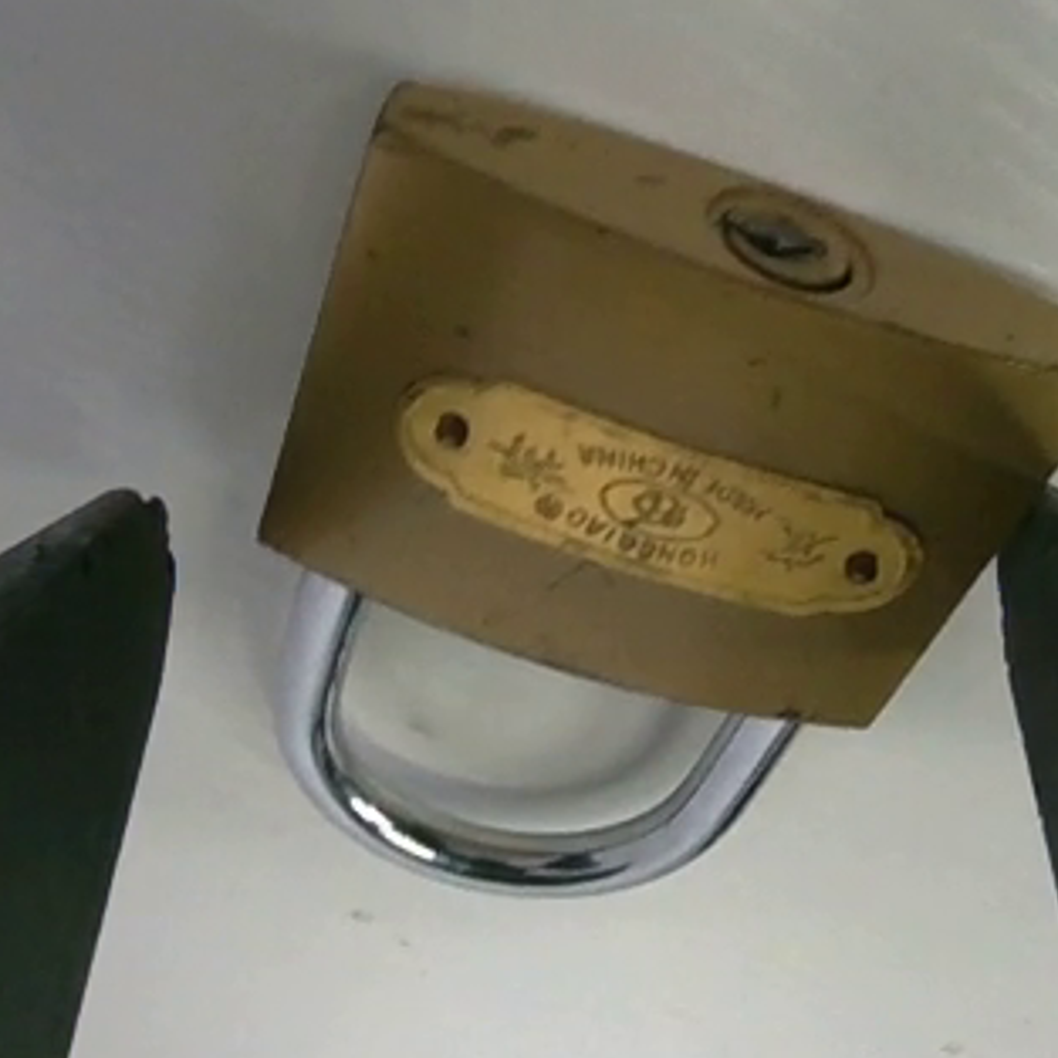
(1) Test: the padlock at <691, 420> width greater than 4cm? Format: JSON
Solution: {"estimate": true}
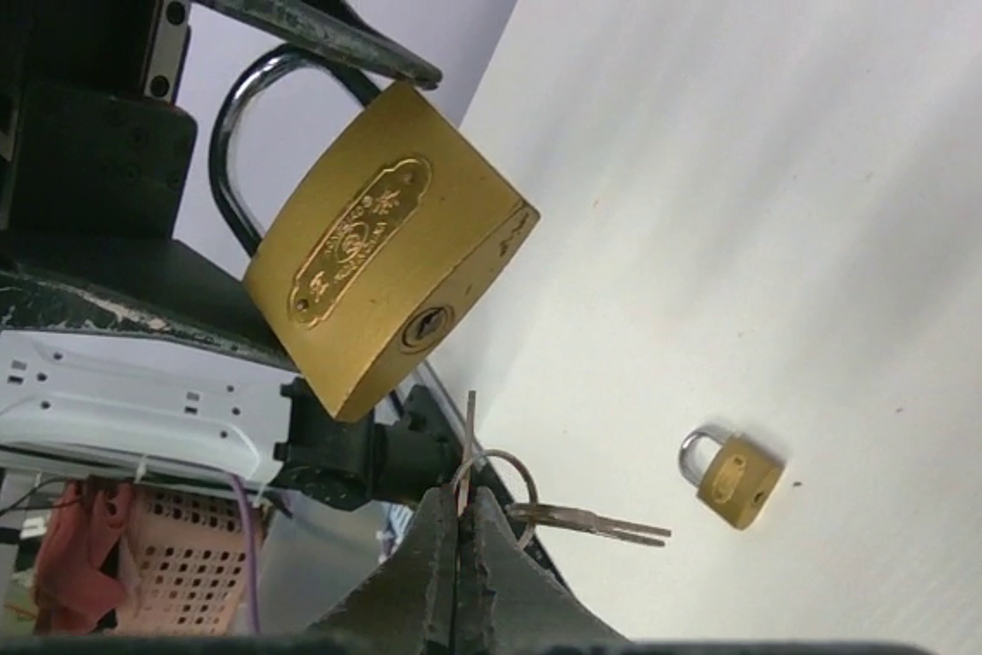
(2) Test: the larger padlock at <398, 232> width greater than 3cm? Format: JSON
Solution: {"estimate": true}
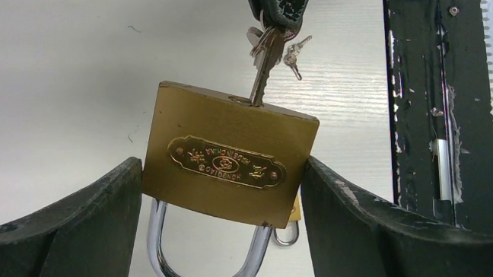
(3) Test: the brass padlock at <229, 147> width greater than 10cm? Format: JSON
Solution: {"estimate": false}
